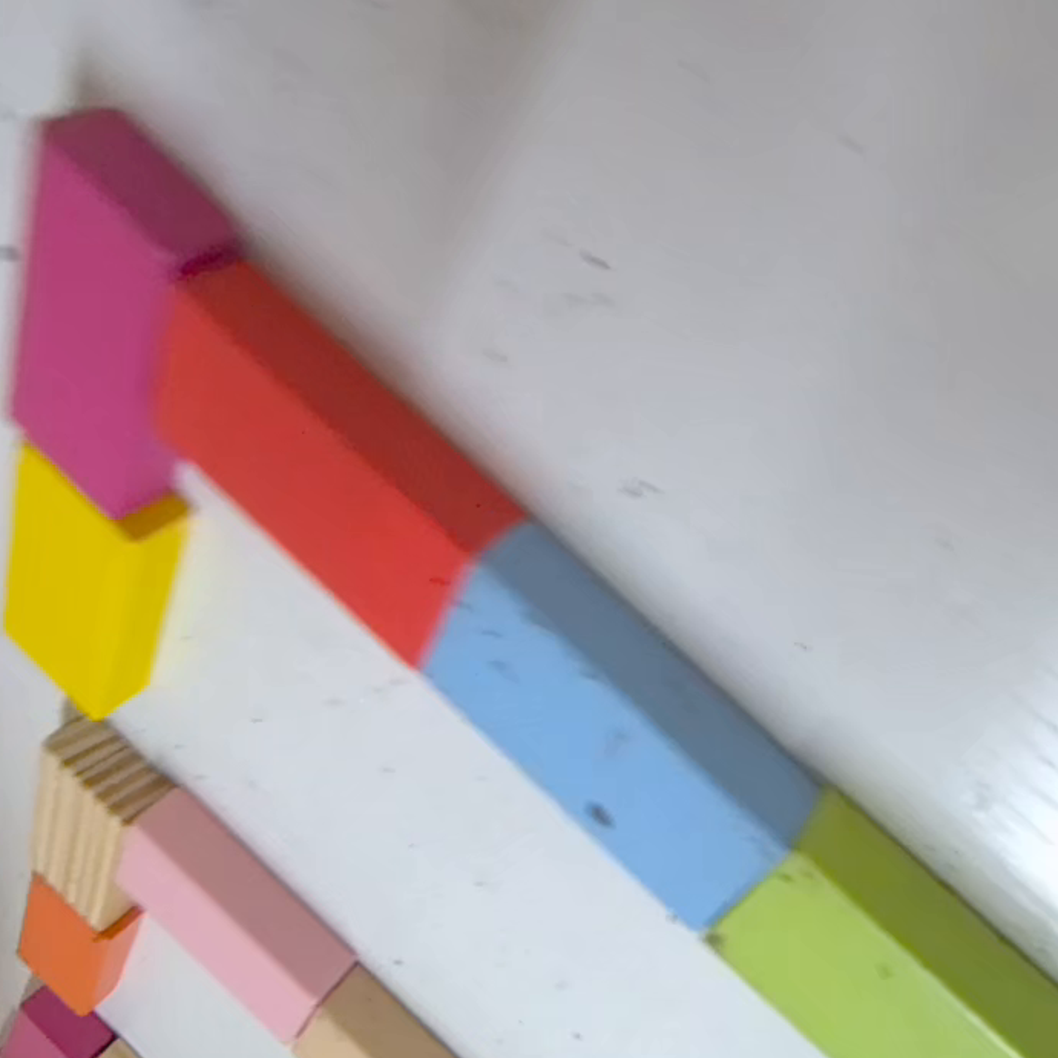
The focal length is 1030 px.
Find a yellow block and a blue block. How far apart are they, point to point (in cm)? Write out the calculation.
Yellow block: pixel (94, 569), depth ≈ 19.1 cm
Blue block: pixel (615, 722), depth ≈ 14.7 cm
Gap across the image ≈ 10.1 cm
Depth gap = 19.1 − 14.7 = 4.4 cm
Distance = √(gap across the image² + depth gap²) = √(10.1² + 4.4²) = 11.0 cm
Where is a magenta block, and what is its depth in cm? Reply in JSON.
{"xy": [124, 224], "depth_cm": 14.7}
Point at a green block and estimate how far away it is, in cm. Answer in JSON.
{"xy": [850, 940], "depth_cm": 14.4}
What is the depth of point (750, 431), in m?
0.130
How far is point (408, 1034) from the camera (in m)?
0.238
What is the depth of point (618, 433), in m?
0.141
